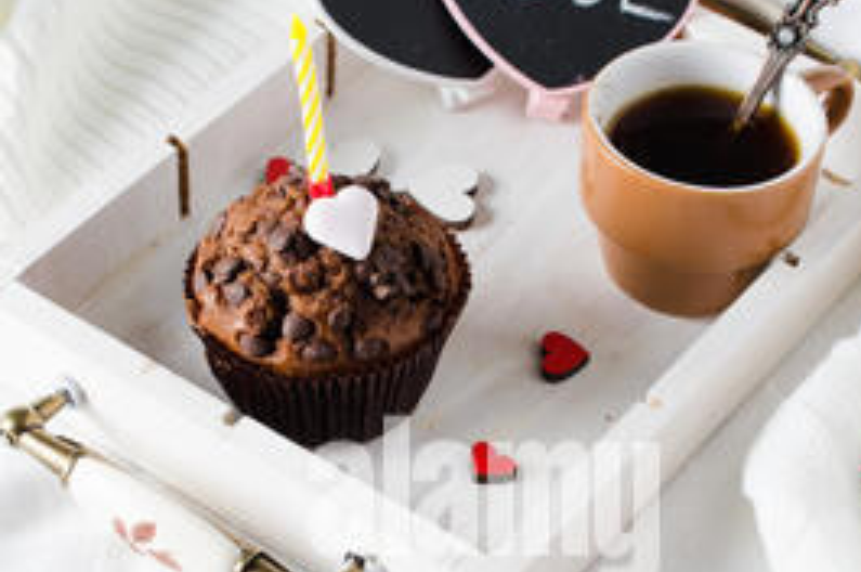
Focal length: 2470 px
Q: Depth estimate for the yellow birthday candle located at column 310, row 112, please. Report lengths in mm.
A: 651 millimetres.
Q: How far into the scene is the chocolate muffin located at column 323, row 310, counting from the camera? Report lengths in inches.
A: 25.8 inches.
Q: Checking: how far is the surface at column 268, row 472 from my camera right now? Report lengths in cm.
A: 65.0 centimetres.
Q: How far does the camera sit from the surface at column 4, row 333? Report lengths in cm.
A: 68.3 centimetres.
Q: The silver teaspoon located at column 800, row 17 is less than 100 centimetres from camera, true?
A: Yes.
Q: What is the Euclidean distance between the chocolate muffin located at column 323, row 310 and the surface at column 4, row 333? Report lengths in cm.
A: 9.4 centimetres.
